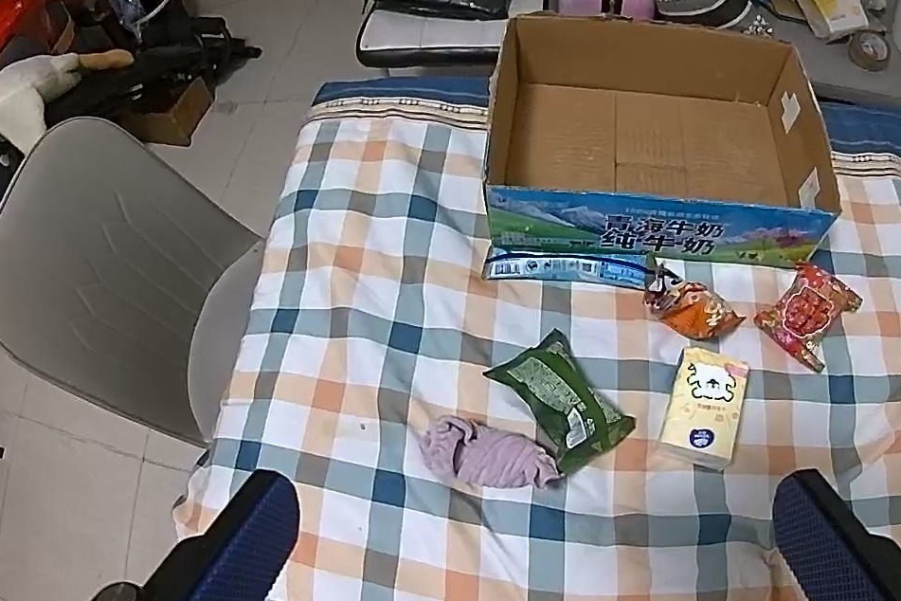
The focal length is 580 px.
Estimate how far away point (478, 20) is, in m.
1.193
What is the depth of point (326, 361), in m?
0.526
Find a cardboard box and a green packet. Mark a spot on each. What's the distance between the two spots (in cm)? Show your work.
Cardboard box: at (667, 139), depth ≈ 64.3 cm
Green packet: at (583, 427), depth ≈ 45.7 cm
Difference in the image plane ≈ 30.9 cm
Depth difference = 64.3 - 45.7 = 18.6 cm
Total distance = √(difference in the image plane² + depth difference²) = √(30.9² + 18.6²) = 36.1 cm
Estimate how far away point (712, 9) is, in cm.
111.8
